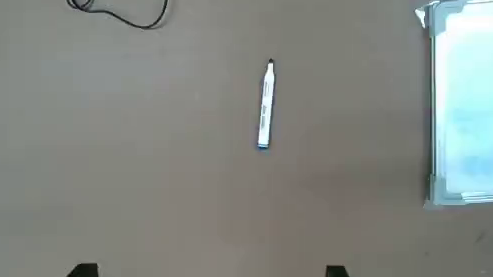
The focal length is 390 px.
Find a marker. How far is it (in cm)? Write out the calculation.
Pixel: (269, 77)
Edges: (262, 148), (270, 60)
Span in the image = sqrt((270 - 262)**2 + (148 - 60)**2) = 88 px
Real span ~ 13.5 cm
Distance = focal length * real span / span in the image = 390 * 13.5 / 88 = 59.8 cm
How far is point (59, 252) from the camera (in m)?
0.668
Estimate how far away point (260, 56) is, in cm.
59.0
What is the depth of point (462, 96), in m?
0.565
